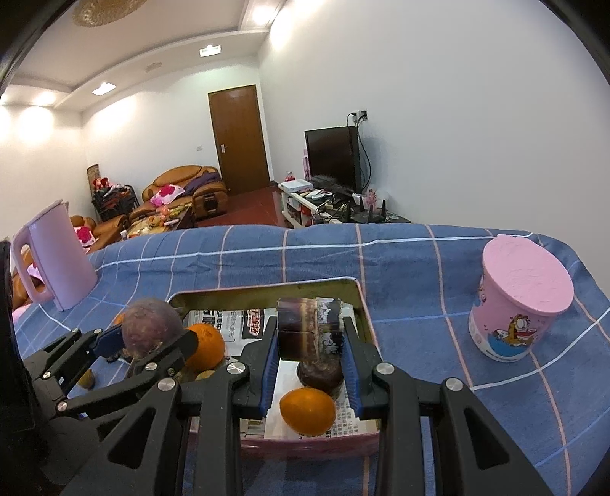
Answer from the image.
* **the dark round fruit located at (320, 372) depth (millimetres):** 160
* **distance from camera to the orange located at (308, 411) (millimetres):** 128
* **estimated 3D distance, the spot at (238, 209) to the orange located at (308, 411) (millimetres):** 3486
* **distance from camera to the dark cut chunk located at (310, 330) (millimetres):** 105
* **the spot at (128, 246) depth estimate (millimetres):** 359
* **measured depth of the spot at (215, 81) (millimetres):** 2998
